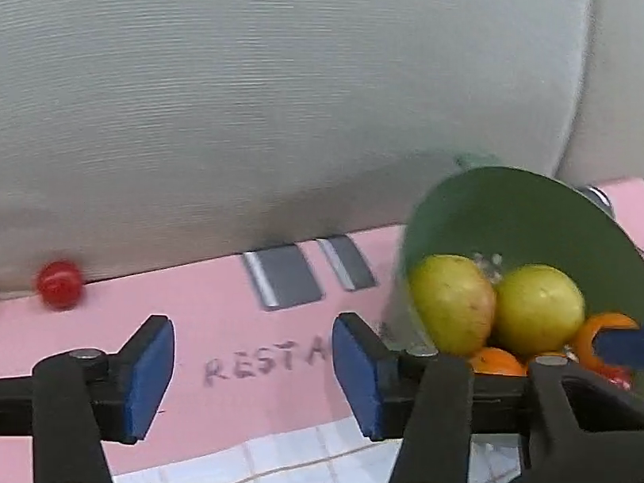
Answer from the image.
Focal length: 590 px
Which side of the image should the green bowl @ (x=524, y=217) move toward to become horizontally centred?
left
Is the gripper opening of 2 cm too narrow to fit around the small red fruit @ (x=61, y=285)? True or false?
true
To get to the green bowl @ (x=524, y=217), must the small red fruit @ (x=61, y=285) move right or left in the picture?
right
